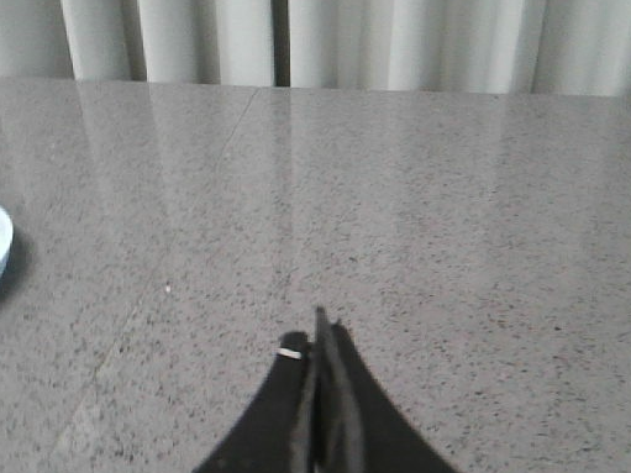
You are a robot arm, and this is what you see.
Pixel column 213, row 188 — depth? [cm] 47.8 cm.
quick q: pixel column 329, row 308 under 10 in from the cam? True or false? False.
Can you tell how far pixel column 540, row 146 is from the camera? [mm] 559 mm.
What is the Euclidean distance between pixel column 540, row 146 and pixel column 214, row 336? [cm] 37.4 cm.
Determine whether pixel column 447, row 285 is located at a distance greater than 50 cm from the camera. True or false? False.
